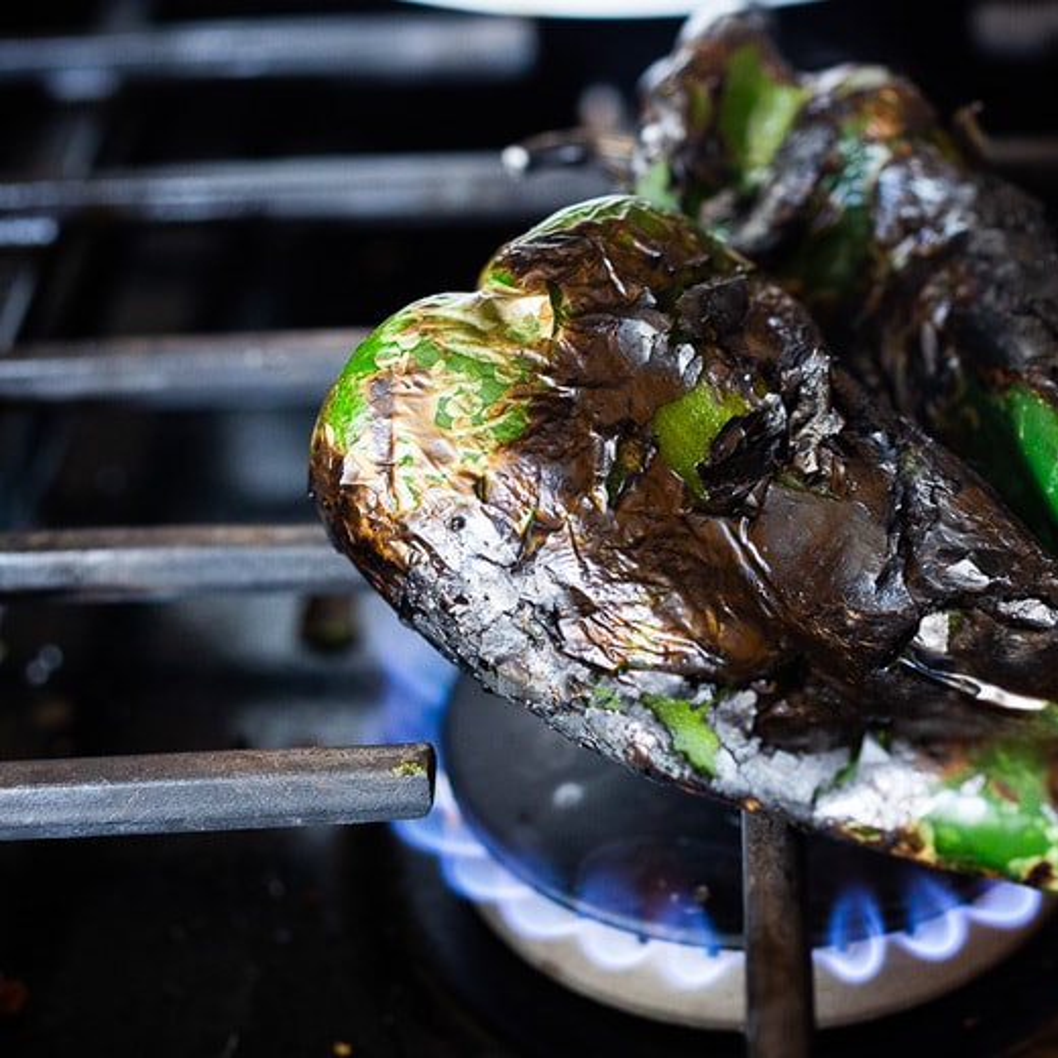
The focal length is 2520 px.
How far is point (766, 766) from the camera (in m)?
0.27
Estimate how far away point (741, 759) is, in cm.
27.3
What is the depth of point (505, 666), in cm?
28.4
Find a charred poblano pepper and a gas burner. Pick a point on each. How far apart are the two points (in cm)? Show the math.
Charred poblano pepper: pixel (768, 572), depth ≈ 28.4 cm
Gas burner: pixel (668, 877), depth ≈ 31.7 cm
Difference across the image ≈ 4.1 cm
Depth difference = 31.7 − 28.4 = 3.3 cm
Distance = √(difference across the image² + depth difference²) = √(4.1² + 3.3²) = 5.3 cm
